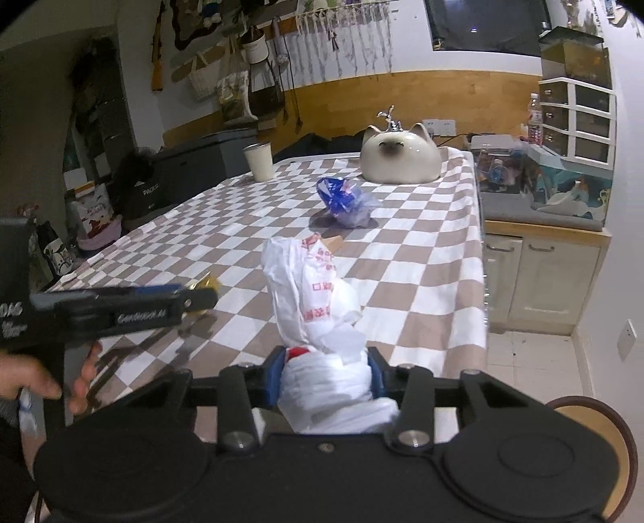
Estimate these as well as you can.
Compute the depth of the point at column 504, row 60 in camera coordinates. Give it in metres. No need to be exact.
0.98 m

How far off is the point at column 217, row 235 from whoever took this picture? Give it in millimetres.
470 mm

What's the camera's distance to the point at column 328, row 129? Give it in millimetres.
1553 mm

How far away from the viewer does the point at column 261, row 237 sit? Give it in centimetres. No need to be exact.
43 cm

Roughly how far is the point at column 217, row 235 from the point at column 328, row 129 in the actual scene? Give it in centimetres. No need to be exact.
135 cm

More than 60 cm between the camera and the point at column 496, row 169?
Yes

